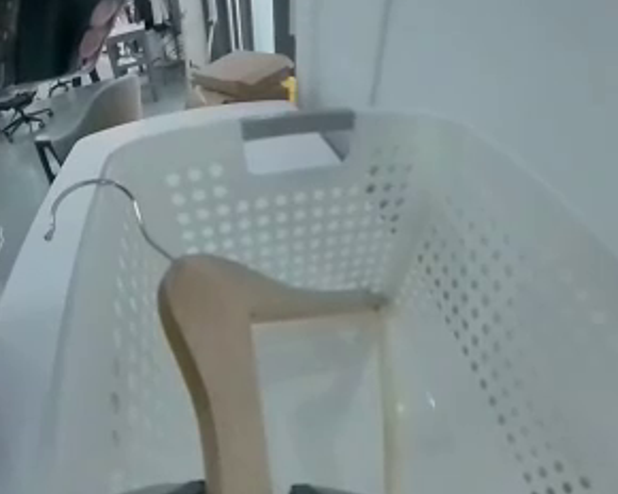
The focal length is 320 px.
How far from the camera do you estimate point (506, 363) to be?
22.0cm

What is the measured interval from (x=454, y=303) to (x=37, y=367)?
17.65 inches

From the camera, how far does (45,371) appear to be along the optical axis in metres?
0.269

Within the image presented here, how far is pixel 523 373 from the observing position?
204 millimetres

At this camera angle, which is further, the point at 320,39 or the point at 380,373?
the point at 320,39

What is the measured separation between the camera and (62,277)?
371mm

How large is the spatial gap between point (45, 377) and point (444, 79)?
2.214ft

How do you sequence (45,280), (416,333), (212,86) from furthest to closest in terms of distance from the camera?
(212,86)
(45,280)
(416,333)

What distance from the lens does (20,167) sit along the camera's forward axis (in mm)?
1806

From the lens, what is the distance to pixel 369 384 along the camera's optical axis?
0.303 metres

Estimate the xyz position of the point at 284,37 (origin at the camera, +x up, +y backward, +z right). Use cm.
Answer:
(112.8, -164.5, -9.4)

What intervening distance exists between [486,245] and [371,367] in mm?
164

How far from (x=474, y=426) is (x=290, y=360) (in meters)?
0.185

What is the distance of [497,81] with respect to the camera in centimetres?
39.4

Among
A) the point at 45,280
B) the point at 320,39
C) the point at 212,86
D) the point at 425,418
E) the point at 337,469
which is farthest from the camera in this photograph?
the point at 212,86

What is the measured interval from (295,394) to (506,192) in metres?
0.245

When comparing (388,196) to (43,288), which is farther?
(43,288)

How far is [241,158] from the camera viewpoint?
22.9 cm

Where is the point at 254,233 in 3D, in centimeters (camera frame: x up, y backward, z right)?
(1.2, -26.4, -4.4)

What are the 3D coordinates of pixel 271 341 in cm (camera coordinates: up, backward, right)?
(-9.9, -32.4, -3.8)

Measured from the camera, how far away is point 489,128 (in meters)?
0.426

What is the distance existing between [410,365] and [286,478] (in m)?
0.168

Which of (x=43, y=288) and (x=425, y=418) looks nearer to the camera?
(x=425, y=418)
